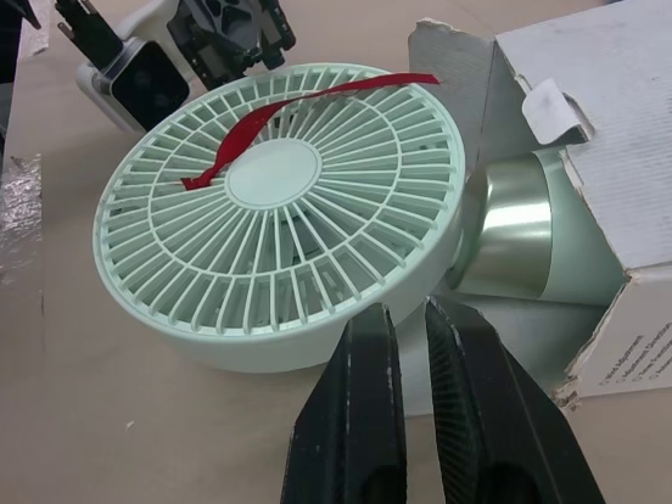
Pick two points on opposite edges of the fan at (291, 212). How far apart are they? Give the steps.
Real span: about 13.7 cm
Endpoints: (123, 305), (454, 124)
Apparent span = sqrt((454 - 123)^2 + (305 - 124)^2) = 377 px
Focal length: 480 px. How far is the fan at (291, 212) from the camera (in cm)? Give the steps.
Distance = focal length * real span / apparent span = 480 * 13.7 / 377 = 17.4 cm
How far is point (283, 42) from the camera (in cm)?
23.2
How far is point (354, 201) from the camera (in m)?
0.169
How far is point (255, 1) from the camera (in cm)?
22.2
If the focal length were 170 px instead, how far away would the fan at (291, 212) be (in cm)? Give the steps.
Distance = focal length * real span / apparent span = 170 * 13.7 / 377 = 6.2 cm
